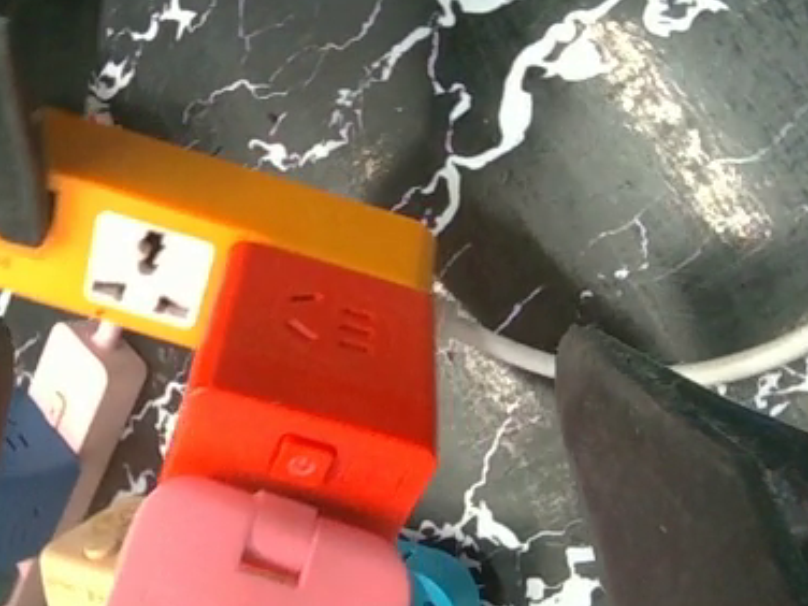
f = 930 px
The estimated width of the orange block located at (308, 417) is 5.3 cm.
The estimated depth of the orange block located at (308, 417) from the camera is 19.2 cm.
